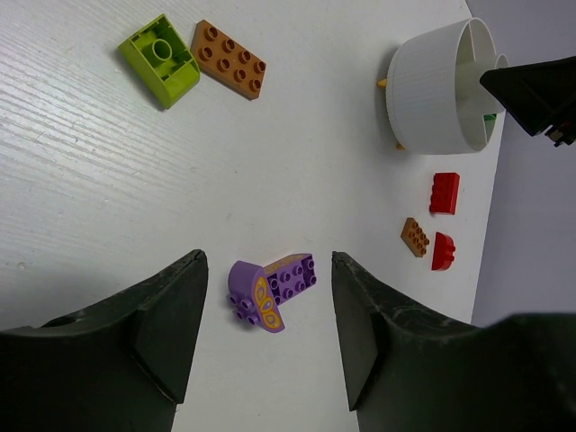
am I lined up on the yellow-green lego at 157,51 to within 5 cm
Answer: no
Moving forward 3 cm along where it's aimed, does the hand stay short of the purple lego at 258,290?
Answer: yes
How far to the side of the end effector does the purple lego at 258,290 lie?
Answer: left by 1.3 cm
How far must you still advance to be level with the yellow-green lego at 157,51?
Answer: about 14.8 cm
